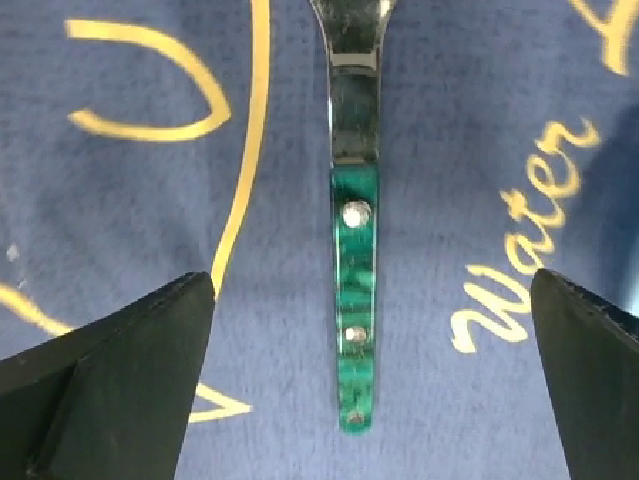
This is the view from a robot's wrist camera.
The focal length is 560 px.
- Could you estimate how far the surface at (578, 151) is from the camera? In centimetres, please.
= 13
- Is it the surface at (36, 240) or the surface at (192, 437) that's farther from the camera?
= surface at (192, 437)
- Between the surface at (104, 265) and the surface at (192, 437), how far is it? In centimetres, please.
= 9
